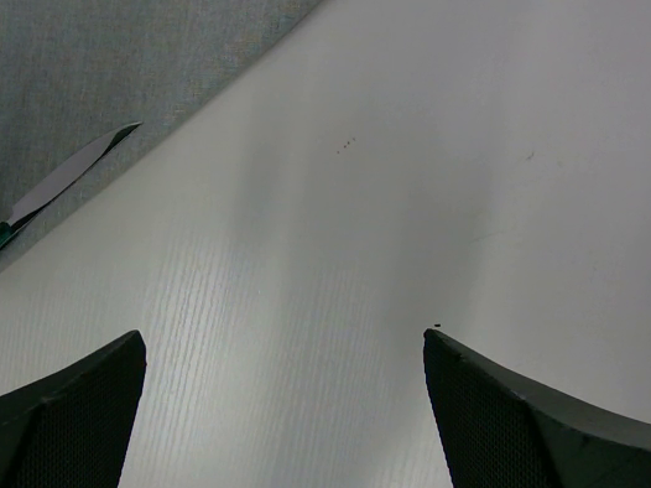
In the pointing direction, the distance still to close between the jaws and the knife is 19 centimeters.
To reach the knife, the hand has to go left.
